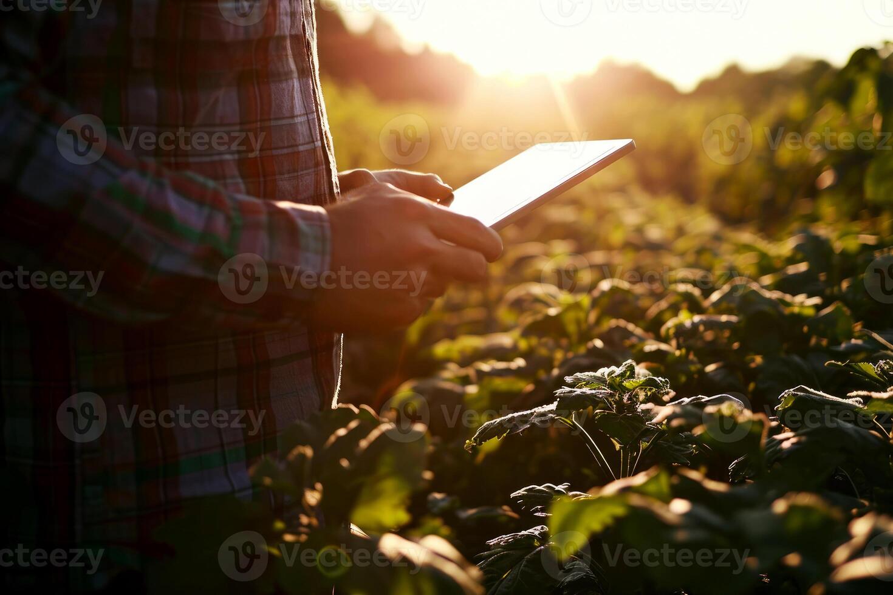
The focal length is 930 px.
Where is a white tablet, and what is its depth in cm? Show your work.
Pixel: (534, 180)
Endpoints: (452, 210), (630, 140)
Apparent size = sqrt((630 - 452)**2 + (210 - 140)**2) = 191 px
True size ~ 17.2 cm
Distance from the camera = focal length * true size / apparent size = 930 * 17.2 / 191 = 83.7 cm
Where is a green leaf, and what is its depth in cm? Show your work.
Pixel: (513, 425)
Endpoints: (465, 442), (554, 410)
Apparent size = sqrt((554 - 465)**2 + (442 - 410)**2) = 95 px
True size ~ 7.8 cm
Distance from the camera = focal length * true size / apparent size = 930 * 7.8 / 95 = 76.4 cm
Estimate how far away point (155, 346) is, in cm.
68.3
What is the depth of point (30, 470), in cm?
67.1
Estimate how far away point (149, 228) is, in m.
0.588
